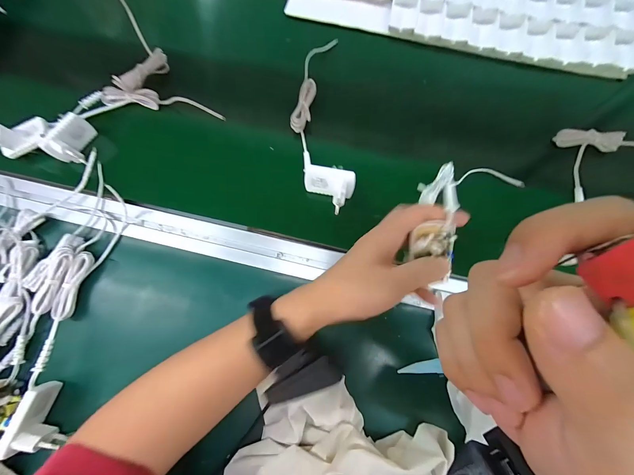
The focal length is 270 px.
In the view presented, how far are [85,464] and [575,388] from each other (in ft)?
0.94

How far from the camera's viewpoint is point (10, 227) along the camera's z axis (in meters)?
0.33

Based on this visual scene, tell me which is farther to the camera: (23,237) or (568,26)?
(568,26)

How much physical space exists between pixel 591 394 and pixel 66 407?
0.44m

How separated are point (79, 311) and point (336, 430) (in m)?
0.32

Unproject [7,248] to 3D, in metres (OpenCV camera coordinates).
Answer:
(-0.366, 0.013, 0.317)

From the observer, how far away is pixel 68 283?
308 millimetres

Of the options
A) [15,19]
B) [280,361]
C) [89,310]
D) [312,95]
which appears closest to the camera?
[280,361]

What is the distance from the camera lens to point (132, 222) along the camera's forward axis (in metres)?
0.34

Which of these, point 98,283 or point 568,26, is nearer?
point 98,283

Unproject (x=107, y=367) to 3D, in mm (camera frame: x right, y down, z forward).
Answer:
(-242, 150, 310)

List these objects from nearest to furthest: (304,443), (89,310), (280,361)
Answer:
(280,361) → (304,443) → (89,310)

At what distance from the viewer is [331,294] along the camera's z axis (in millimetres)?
220

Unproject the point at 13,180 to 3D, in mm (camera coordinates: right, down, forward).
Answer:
(-403, -76, 357)

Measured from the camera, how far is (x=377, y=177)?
0.42 metres

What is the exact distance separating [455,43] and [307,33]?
0.740ft

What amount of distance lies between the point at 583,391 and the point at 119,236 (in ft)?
1.36

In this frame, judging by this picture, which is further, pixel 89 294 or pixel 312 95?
pixel 312 95

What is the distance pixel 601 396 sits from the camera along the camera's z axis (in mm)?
70

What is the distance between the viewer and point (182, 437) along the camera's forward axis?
23.2cm

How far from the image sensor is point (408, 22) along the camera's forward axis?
409 mm

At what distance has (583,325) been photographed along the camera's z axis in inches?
2.89

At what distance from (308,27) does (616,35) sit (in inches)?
17.51
